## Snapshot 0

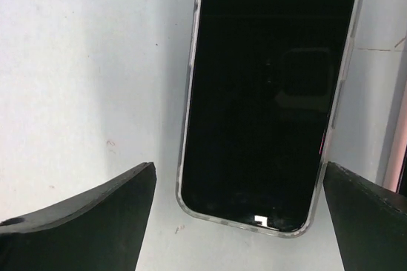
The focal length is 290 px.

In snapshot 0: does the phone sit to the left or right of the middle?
right

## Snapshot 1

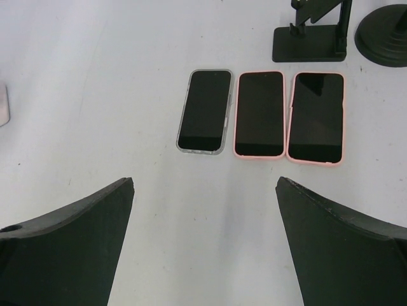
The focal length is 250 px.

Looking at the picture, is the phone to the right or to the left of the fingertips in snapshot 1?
right

